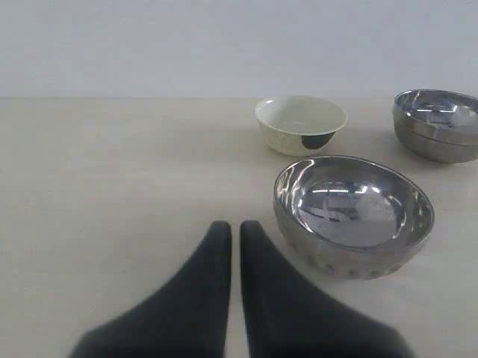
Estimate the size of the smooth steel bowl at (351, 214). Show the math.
True size: about 13.1 cm
Edges: (276, 217), (433, 217)
Apparent size = 433 - 276 = 157 px
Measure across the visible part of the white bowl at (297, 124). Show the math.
True size: about 11.5 cm
Edges: (261, 128), (346, 123)
Apparent size = sqrt((346 - 261)^2 + (128 - 123)^2) = 85 px
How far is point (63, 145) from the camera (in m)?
0.51
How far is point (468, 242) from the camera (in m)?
0.38
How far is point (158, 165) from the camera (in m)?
0.47
